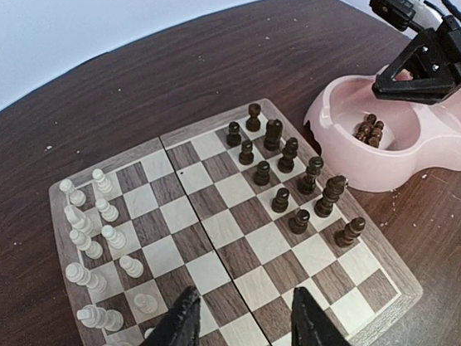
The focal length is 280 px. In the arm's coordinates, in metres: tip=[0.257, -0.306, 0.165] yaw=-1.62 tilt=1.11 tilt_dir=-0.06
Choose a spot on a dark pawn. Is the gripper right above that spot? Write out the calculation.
Dark pawn: pixel (298, 223)
Where the gripper would land: (241, 325)
Error right in the image ~ 0.046 m
Error up in the image ~ 0.082 m
Image right, in the arm's axes = (cos(yaw), sin(yaw)) = (cos(-1.62), sin(-1.62)) = (-0.049, -0.999)
Image up, in the arm's axes = (-sin(yaw), cos(yaw)) = (0.999, -0.049)
Move = error right * image right + error up * image up = 0.046 * (-0.049, -0.999) + 0.082 * (0.999, -0.049) = (0.080, -0.050) m
New position = tip + move = (0.257, -0.306) + (0.080, -0.050) = (0.337, -0.356) m
Length of the move = sqrt(0.080**2 + (-0.050)**2) = 0.094 m
Lined up (within 0.02 m)? 0.094 >= 0.02, so no
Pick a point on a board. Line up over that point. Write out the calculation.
Board: pixel (201, 227)
Where the gripper would land: (241, 325)
Error right in the image ~ -0.037 m
Error up in the image ~ 0.085 m
Image right, in the arm's axes = (cos(yaw), sin(yaw)) = (cos(-1.62), sin(-1.62)) = (-0.049, -0.999)
Image up, in the arm's axes = (-sin(yaw), cos(yaw)) = (0.999, -0.049)
Move = error right * image right + error up * image up = -0.037 * (-0.049, -0.999) + 0.085 * (0.999, -0.049) = (0.087, 0.033) m
New position = tip + move = (0.257, -0.306) + (0.087, 0.033) = (0.344, -0.273) m
Length of the move = sqrt(0.087**2 + 0.033**2) = 0.093 m
Already lined up (within 0.02 m)? 0.093 >= 0.02, so no
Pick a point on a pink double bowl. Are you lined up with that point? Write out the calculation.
Pink double bowl: pixel (444, 134)
Where the gripper would land: (241, 325)
Error right in the image ~ 0.245 m
Error up in the image ~ 0.184 m
Image right, in the arm's axes = (cos(yaw), sin(yaw)) = (cos(-1.62), sin(-1.62)) = (-0.049, -0.999)
Image up, in the arm's axes = (-sin(yaw), cos(yaw)) = (0.999, -0.049)
Move = error right * image right + error up * image up = 0.245 * (-0.049, -0.999) + 0.184 * (0.999, -0.049) = (0.172, -0.254) m
New position = tip + move = (0.257, -0.306) + (0.172, -0.254) = (0.429, -0.560) m
Length of the move = sqrt(0.172**2 + (-0.254)**2) = 0.307 m
Lined up (within 0.02 m)? 0.307 >= 0.02, so no
